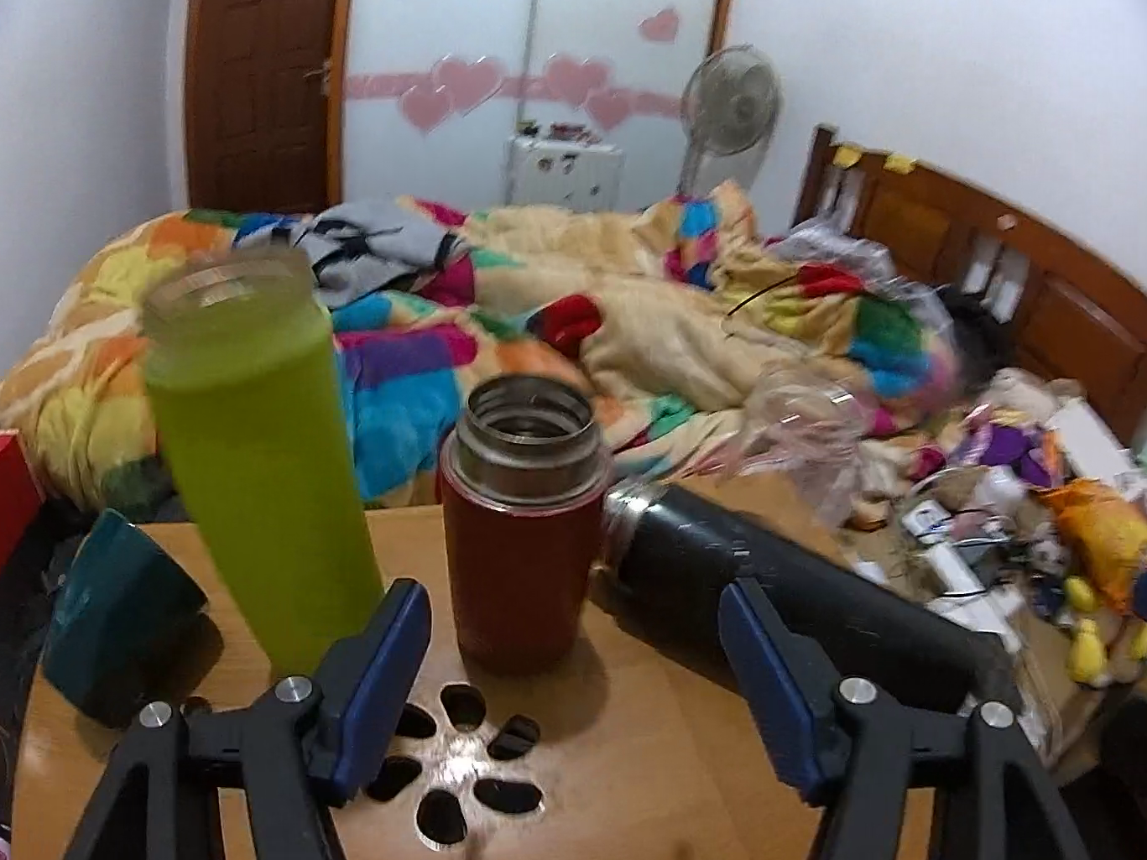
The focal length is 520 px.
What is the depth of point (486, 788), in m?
0.177
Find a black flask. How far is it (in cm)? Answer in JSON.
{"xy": [785, 593], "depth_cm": 20.7}
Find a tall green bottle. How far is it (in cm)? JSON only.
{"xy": [265, 450], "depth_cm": 12.1}
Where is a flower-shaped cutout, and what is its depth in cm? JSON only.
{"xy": [458, 761], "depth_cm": 18.6}
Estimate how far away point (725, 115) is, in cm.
140.1
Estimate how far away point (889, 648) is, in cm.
18.6
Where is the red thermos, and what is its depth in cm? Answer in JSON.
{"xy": [521, 534], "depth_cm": 16.6}
